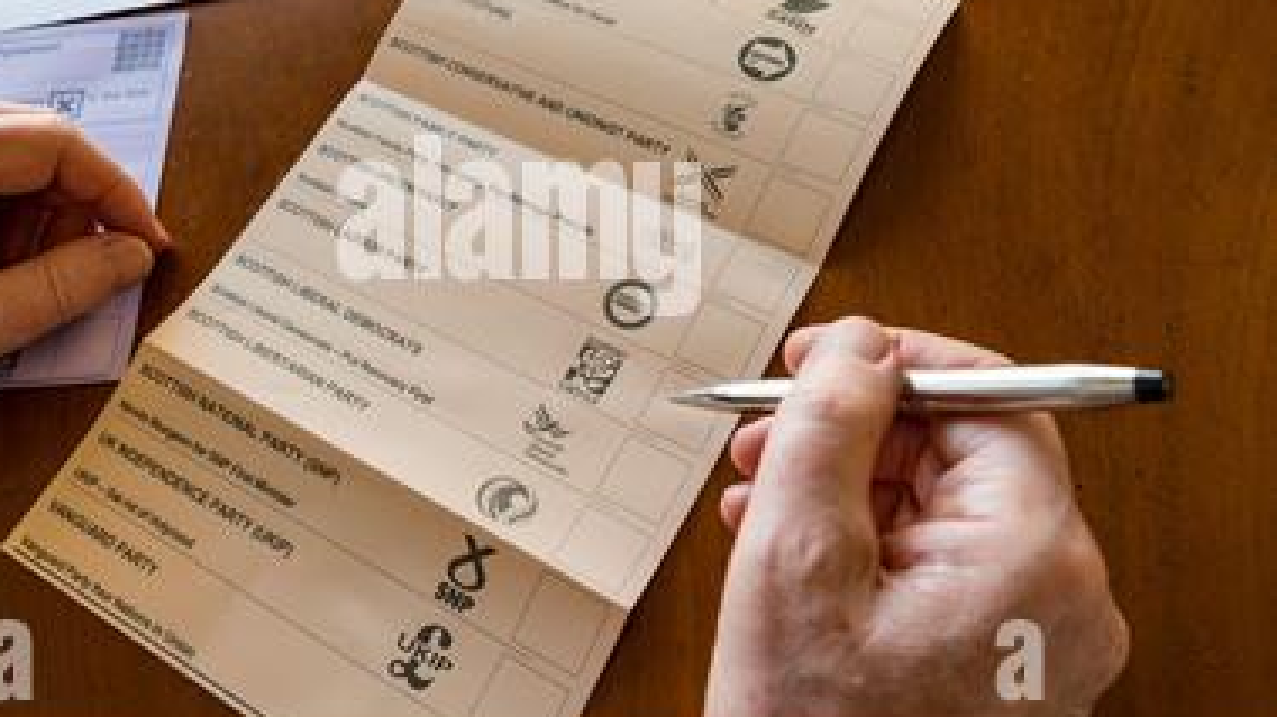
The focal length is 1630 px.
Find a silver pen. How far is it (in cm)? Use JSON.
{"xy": [972, 388], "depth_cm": 42.3}
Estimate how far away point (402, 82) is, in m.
0.565
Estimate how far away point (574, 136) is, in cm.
53.9
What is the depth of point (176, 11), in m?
0.608
